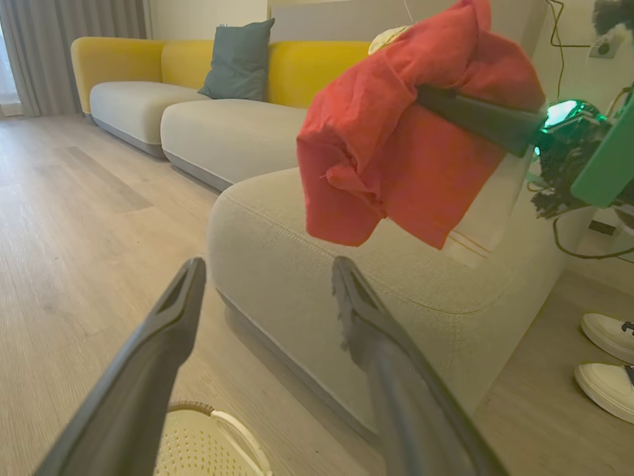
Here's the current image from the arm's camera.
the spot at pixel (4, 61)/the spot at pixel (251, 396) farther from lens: the spot at pixel (4, 61)
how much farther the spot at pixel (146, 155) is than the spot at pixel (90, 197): 0.55 m
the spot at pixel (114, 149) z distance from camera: 1.90 m
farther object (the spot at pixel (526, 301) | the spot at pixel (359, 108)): the spot at pixel (526, 301)
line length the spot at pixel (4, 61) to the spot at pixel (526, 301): 3.73 m
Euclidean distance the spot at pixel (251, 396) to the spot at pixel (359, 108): 0.60 m
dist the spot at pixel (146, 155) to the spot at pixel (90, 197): 0.64 m
